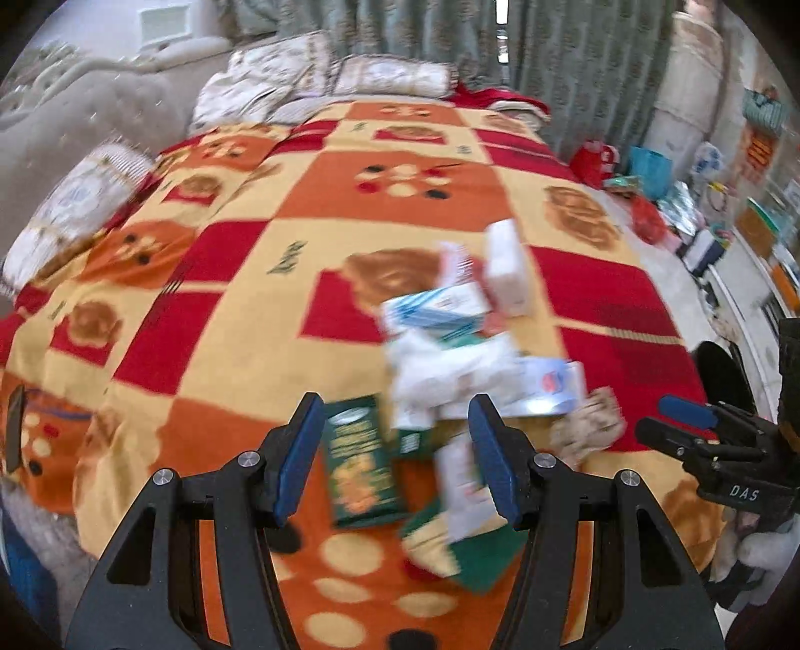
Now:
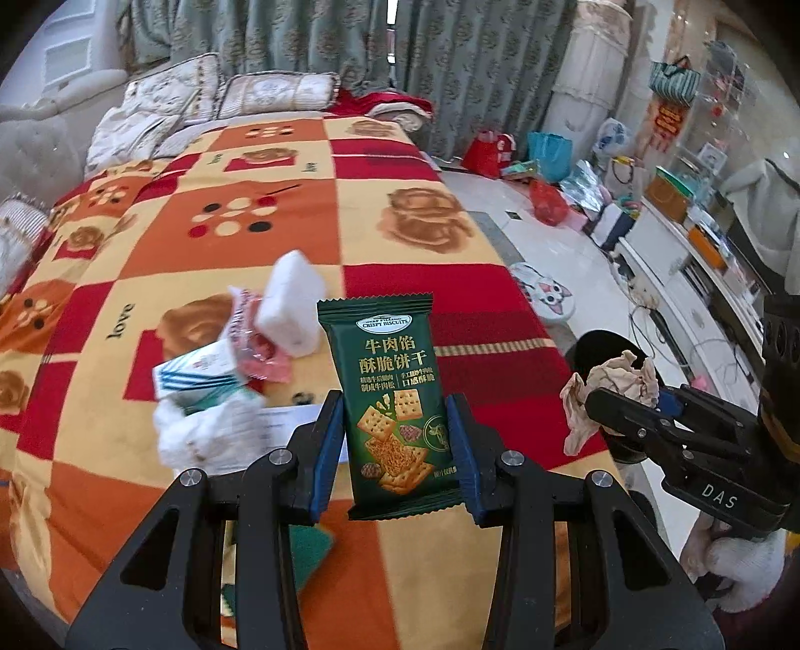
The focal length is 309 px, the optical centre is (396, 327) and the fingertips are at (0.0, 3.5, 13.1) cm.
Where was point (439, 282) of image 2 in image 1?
[603, 274]
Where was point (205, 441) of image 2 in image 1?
[487, 373]
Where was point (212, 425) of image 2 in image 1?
[496, 359]
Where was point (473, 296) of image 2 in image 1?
[628, 291]
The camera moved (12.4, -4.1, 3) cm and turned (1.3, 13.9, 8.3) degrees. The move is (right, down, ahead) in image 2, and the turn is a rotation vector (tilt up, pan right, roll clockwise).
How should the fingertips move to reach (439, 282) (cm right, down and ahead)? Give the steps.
Same point in image 1: (603, 274)
Lens distortion: too large to triangulate
Depth by eye ≈ 36.9 cm
Right of the camera = (x − centre x) × depth ÷ focal length = (439 − 396) × 36.9 ÷ 309 = 5.1 cm
Down from the camera = (y − centre y) × depth ÷ focal length = (282 − 327) × 36.9 ÷ 309 = -5.4 cm
Offset = (right, down, depth) − fingertips = (5.1, -5.4, 36.9) − (0.0, 3.5, 13.1) = (5.1, -8.9, 23.8) cm
Between the fingers? no
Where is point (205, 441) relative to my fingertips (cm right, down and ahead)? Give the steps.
Same point in image 1: (487, 373)
Lens distortion: too large to triangulate
Depth by eye ≈ 14.7 cm
Right of the camera ≈ -11.2 cm
Down from the camera ≈ 6.7 cm
Offset = (right, down, depth) − fingertips = (-11.2, 6.7, 14.7) − (0.0, 3.5, 13.1) = (-11.2, 3.2, 1.6) cm
Between the fingers? no
